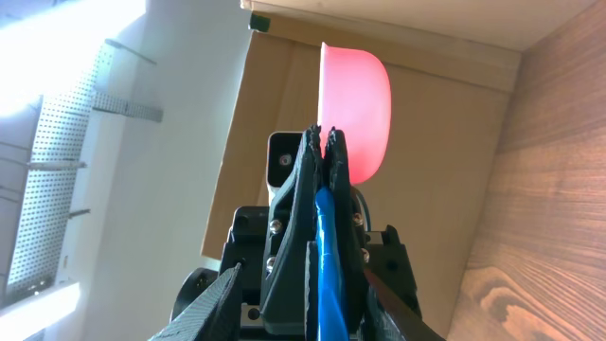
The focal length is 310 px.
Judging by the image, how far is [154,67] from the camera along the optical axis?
2.265 meters

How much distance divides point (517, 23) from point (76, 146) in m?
2.151

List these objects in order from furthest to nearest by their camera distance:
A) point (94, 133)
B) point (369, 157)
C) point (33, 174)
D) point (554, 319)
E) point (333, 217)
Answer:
point (94, 133), point (33, 174), point (554, 319), point (369, 157), point (333, 217)

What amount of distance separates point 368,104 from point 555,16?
78.5cm

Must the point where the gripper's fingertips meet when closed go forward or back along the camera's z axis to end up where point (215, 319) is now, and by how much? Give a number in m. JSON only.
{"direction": "back", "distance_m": 0.026}

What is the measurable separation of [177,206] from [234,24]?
1.396 meters

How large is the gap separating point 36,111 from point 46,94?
9.8 cm

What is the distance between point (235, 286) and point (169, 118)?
94.97 inches

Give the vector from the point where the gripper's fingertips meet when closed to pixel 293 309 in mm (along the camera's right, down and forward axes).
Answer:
(-3, 21, 28)

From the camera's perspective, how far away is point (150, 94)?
2.274 meters

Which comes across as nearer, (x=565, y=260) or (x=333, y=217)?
(x=333, y=217)

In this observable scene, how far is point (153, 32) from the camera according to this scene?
7.414 ft

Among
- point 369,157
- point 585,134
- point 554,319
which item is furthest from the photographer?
point 585,134

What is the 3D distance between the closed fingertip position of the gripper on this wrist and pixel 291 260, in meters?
0.021

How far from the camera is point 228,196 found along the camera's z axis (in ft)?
3.097

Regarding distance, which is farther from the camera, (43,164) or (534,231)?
(43,164)

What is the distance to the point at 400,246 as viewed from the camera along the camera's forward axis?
0.173 m

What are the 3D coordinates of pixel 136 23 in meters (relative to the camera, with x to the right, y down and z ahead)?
(-1.152, -1.036, 2.149)

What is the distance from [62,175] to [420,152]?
196.0cm

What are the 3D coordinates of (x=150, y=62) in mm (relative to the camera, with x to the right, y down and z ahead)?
(-1113, -800, 2265)

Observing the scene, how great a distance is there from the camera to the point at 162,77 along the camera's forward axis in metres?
2.262

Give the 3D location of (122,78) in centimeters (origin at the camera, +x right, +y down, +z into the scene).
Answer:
(-122.2, -63.2, 209.9)

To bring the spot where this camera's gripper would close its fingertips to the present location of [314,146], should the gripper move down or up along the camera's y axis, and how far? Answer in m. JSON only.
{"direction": "up", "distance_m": 0.043}

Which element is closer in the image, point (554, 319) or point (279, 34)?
point (554, 319)

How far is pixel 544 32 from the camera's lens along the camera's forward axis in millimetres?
703

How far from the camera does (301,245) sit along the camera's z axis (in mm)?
113

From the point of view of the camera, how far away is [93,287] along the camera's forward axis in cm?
235.1
